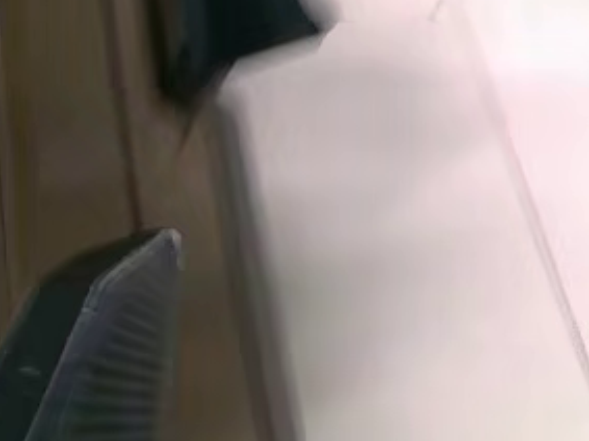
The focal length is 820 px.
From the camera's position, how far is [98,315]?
7.5cm

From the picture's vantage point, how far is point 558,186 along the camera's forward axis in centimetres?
34.8

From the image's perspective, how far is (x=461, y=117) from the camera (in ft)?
1.068

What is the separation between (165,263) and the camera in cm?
9.8

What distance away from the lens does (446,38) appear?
338 mm

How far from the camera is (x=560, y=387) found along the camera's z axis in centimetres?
30.1

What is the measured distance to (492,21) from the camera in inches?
14.28

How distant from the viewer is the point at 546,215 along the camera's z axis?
336 mm
